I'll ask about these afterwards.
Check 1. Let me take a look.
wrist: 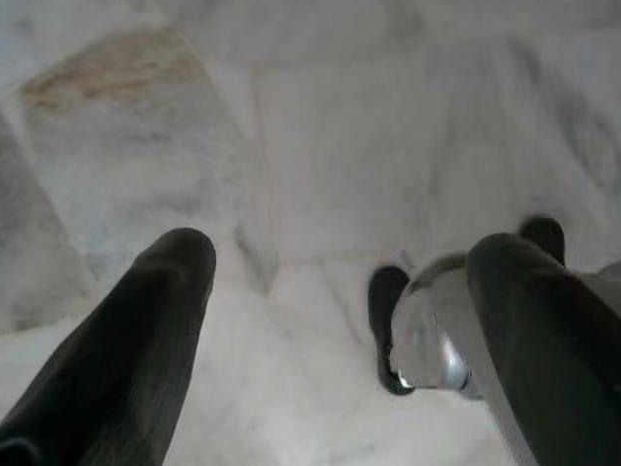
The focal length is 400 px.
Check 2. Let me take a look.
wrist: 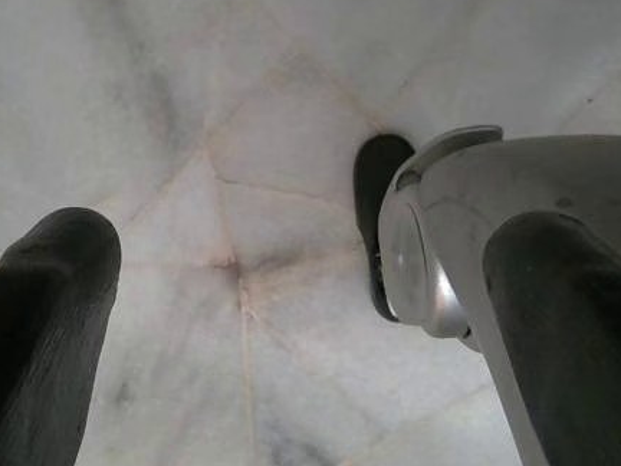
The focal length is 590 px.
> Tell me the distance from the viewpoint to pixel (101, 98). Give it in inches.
In camera coordinates, pixel (101, 98) has a depth of 23.1 inches.
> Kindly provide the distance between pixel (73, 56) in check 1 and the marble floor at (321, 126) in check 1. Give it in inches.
The direct distance between pixel (73, 56) in check 1 and the marble floor at (321, 126) in check 1 works out to 15.1 inches.
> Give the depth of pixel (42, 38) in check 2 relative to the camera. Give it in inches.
Looking through the camera, pixel (42, 38) in check 2 is about 22.7 inches away.
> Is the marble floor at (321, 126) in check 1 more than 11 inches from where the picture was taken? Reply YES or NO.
YES
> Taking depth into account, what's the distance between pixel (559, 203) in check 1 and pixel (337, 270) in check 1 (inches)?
A straight line from pixel (559, 203) in check 1 to pixel (337, 270) in check 1 would be 13.8 inches long.
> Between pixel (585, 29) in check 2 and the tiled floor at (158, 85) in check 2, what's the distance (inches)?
Going straight from pixel (585, 29) in check 2 to the tiled floor at (158, 85) in check 2 covers 16.2 inches.
